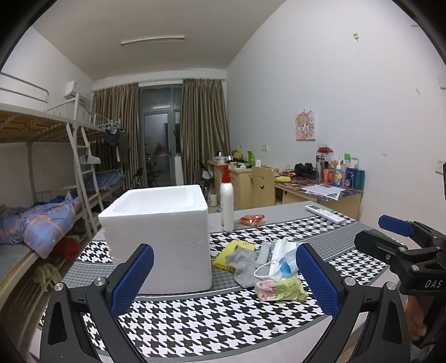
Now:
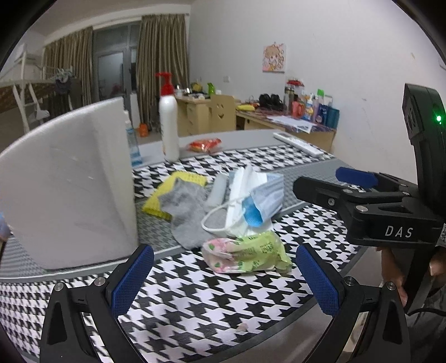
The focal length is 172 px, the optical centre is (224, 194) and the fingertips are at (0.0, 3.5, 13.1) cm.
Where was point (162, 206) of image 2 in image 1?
[228, 262]
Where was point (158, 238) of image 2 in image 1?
[224, 281]
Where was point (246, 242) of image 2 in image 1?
[281, 281]
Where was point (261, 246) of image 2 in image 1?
[289, 283]
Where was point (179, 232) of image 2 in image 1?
[239, 278]
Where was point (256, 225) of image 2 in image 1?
[287, 274]
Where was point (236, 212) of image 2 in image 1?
[275, 267]
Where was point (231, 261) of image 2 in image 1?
[271, 293]
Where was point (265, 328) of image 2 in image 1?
[289, 330]
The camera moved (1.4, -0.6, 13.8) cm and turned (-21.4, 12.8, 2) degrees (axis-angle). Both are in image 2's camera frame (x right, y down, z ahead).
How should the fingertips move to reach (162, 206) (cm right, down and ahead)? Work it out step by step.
In image 1: (228, 262)
Lens distortion: too large to triangulate
Depth ~ 21.5 cm
Right of the camera ~ -8.1 cm
Down from the camera ~ 1.6 cm
Offset = (right, down, depth) - fingertips = (-8.1, 1.6, 21.5) - (0.0, 3.5, 13.1) = (-8.1, -1.9, 8.4) cm
Between the fingers? no
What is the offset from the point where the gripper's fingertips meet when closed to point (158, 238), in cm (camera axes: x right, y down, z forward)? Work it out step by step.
In image 1: (224, 281)
Lens distortion: too large to triangulate
Depth ~ 19.8 cm
Right of the camera ~ -8.2 cm
Down from the camera ~ 5.4 cm
Offset = (right, down, depth) - fingertips = (-8.2, 5.4, 19.8) - (0.0, 3.5, 13.1) = (-8.2, 1.9, 6.7) cm
Between the fingers? no
